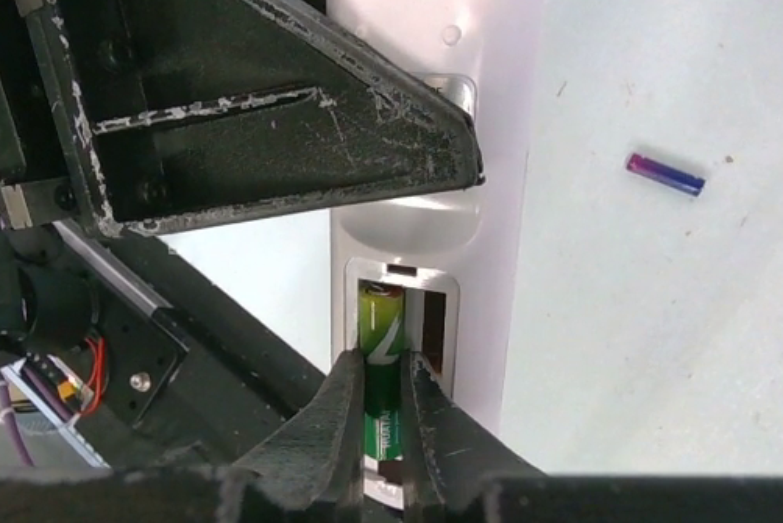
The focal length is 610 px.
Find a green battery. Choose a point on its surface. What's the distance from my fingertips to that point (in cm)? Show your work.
Where the fingertips would meet: pixel (383, 365), depth ≈ 14.9 cm
Green battery: pixel (379, 300), depth ≈ 14.0 cm
Ahead = object depth - fingertip depth = 14.0 - 14.9 = -0.9 cm
Right of the fingertips ≈ -0.1 cm
Down from the fingertips ≈ -1.6 cm
Distance = sqrt(ahead^2 + right^2 + down^2) = sqrt((-0.9)^2 + (-0.1)^2 + (-1.6)^2) = 1.8 cm
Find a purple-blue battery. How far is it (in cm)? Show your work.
Position in the image: (688, 183)
Edges: (628, 160), (700, 188)
Apparent size = sqrt((700 - 628)^2 + (188 - 160)^2) = 77 px
Physical size ≈ 4.3 cm
Depth = focal length * physical size / apparent size = 610 * 4.3 / 77 = 34.1 cm
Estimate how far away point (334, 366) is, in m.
0.133
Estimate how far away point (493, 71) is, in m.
0.121
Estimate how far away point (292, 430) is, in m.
0.095
